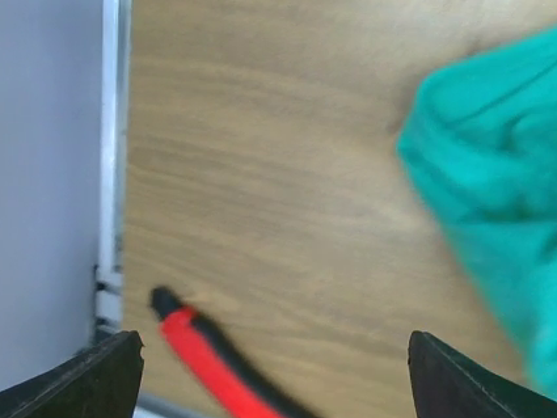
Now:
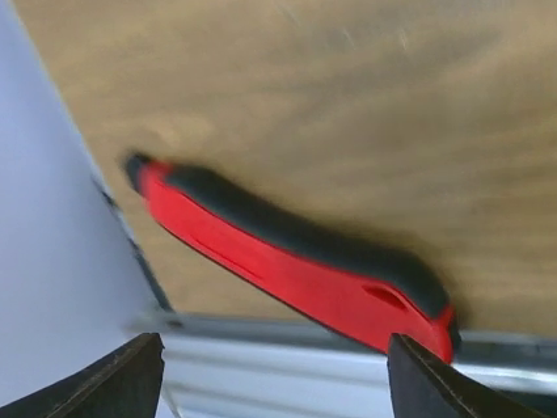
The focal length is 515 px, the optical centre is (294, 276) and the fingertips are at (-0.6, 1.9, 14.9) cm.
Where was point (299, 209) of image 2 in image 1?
[268, 375]
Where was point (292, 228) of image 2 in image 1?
[264, 387]
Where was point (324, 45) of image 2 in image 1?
[330, 313]
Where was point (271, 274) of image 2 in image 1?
[242, 406]
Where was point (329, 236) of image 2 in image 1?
[285, 400]
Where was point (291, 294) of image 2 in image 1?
out of view
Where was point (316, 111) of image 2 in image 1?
[307, 336]
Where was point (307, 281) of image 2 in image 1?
out of view
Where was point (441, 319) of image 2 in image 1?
out of view
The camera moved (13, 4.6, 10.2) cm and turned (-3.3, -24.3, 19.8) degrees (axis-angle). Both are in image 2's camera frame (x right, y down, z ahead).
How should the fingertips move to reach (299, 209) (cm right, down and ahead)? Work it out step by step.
Same point in image 1: (268, 375)
Lens distortion: small
With the camera's turn undone = (268, 375) rotated by (3.3, 24.3, -19.8) degrees = (525, 315)
Parallax in x = 525 - 299 = 226 px
Pixels from centre = 525 - 294 = 231 px
Depth = (focal length · move right - pixels from centre · move ahead) / parallax = (515 · 13 - 231 · 10.2) / 226 = (6695 - 2356.2) / 226 = 4338.8 / 226 = 19.2 cm
Right of the camera = (x - centre x) · depth / focal length = (299 - 294) · 19.2 / 515 = 0.2 cm
Down from the camera = (y - centre y) · depth / focal length = (209 - 276) · 19.2 / 515 = -2.5 cm
Offset = (right, down, depth) - fingertips = (0.2, -2.5, 19.2) - (-0.6, 1.9, 14.9) = (0.8, -4.4, 4.3) cm
If I closed now, would that point be between the fingertips? no
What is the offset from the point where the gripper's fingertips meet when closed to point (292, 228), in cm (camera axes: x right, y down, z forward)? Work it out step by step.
Same point in image 1: (264, 387)
Lens distortion: small
With the camera's turn undone = (264, 387) rotated by (3.3, 24.3, -19.8) degrees = (525, 328)
Parallax in x = 525 - 292 = 233 px
Pixels from centre = 525 - 294 = 231 px
Depth = (focal length · move right - pixels from centre · move ahead) / parallax = (515 · 13 - 231 · 10.2) / 233 = (6695 - 2356.2) / 233 = 4338.8 / 233 = 18.6 cm
Right of the camera = (x - centre x) · depth / focal length = (292 - 294) · 18.6 / 515 = -0.1 cm
Down from the camera = (y - centre y) · depth / focal length = (228 - 276) · 18.6 / 515 = -1.7 cm
Offset = (right, down, depth) - fingertips = (-0.1, -1.7, 18.6) - (-0.6, 1.9, 14.9) = (0.5, -3.6, 3.7) cm
If I closed now, would that point be between the fingertips? no
